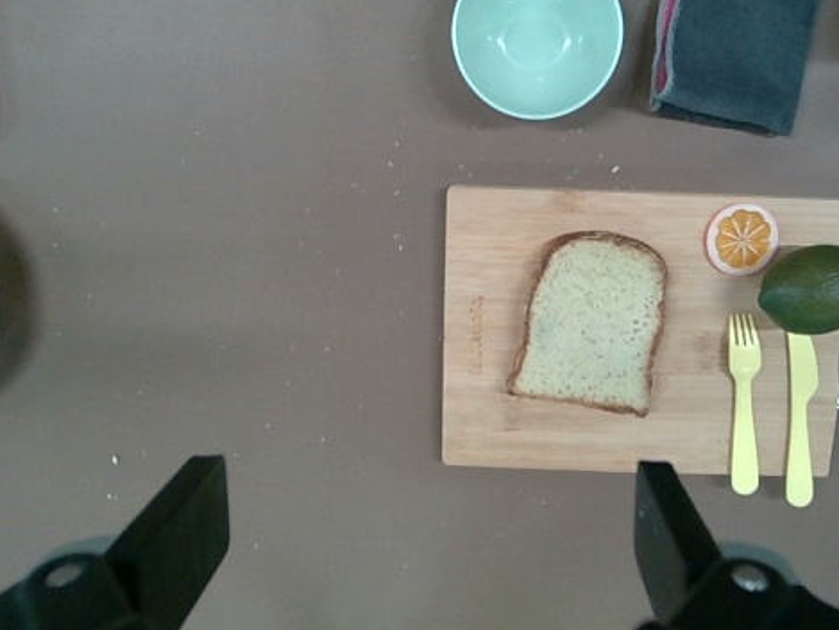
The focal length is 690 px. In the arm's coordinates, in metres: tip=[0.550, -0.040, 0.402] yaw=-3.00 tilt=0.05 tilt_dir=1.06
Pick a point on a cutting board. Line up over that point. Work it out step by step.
Cutting board: at (501, 229)
Going straight down, the gripper lands at: (480, 223)
Error right in the image ≈ 0.017 m
Error up in the image ≈ -0.006 m
Image right, in the arm's axes = (cos(yaw), sin(yaw)) = (cos(-3.00), sin(-3.00)) = (-0.990, -0.141)
Image up, in the arm's axes = (-sin(yaw), cos(yaw)) = (0.141, -0.990)
Move = error right * image right + error up * image up = 0.017 * (-0.990, -0.141) + (-0.006) * (0.141, -0.990) = (-0.018, 0.004) m
Goal = tip + move = (0.550, -0.040) + (-0.018, 0.004) = (0.532, -0.036) m
Distance to move = sqrt((-0.018)^2 + 0.004^2) = 0.018 m
Already lined up (within 0.02 m)? 0.018 < 0.02, so yes
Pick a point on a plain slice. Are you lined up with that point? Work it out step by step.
Plain slice: at (596, 310)
Going straight down, the gripper lands at: (480, 223)
Error right in the image ≈ 0.092 m
Error up in the image ≈ -0.067 m
Image right, in the arm's axes = (cos(yaw), sin(yaw)) = (cos(-3.00), sin(-3.00)) = (-0.990, -0.141)
Image up, in the arm's axes = (-sin(yaw), cos(yaw)) = (0.141, -0.990)
Move = error right * image right + error up * image up = 0.092 * (-0.990, -0.141) + (-0.067) * (0.141, -0.990) = (-0.101, 0.053) m
Goal = tip + move = (0.550, -0.040) + (-0.101, 0.053) = (0.449, 0.013) m
Distance to move = sqrt((-0.101)^2 + 0.053^2) = 0.114 m
Lined up (within 0.02 m)? 0.114 >= 0.02, so no
